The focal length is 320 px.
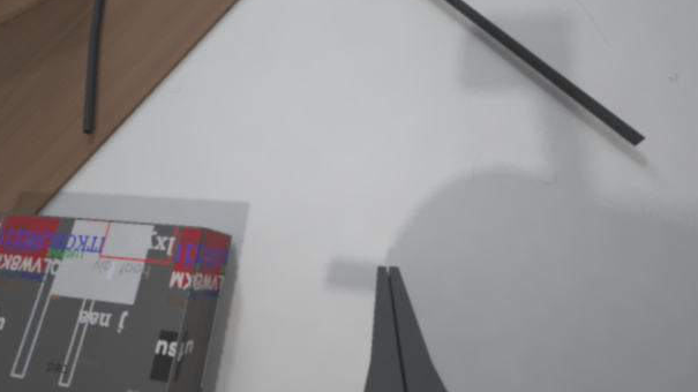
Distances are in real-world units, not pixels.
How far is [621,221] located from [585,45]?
7.9cm

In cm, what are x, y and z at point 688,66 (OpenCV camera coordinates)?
(13.9, -5.3, 13.0)

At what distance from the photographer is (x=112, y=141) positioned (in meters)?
0.168

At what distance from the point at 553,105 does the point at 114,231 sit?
18.5cm

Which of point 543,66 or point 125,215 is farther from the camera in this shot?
point 125,215

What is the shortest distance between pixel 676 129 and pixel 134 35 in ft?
0.869

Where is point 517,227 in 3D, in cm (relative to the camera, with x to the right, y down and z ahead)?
(6.5, 1.2, 12.4)

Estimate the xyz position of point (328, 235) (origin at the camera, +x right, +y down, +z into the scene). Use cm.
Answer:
(-0.9, 1.7, 13.5)

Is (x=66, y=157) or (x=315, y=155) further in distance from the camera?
(x=66, y=157)

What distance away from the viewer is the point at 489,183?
5.12 inches

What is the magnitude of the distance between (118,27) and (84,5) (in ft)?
0.114

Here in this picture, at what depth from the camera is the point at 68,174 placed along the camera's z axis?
0.164 meters

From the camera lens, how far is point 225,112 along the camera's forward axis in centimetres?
16.2

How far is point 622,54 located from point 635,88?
0.017 metres

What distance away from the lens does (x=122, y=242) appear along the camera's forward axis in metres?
0.126

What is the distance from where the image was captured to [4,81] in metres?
0.191

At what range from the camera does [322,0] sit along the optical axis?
0.171m

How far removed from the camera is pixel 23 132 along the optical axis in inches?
6.99

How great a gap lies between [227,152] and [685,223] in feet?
0.611

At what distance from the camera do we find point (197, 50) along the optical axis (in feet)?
0.578
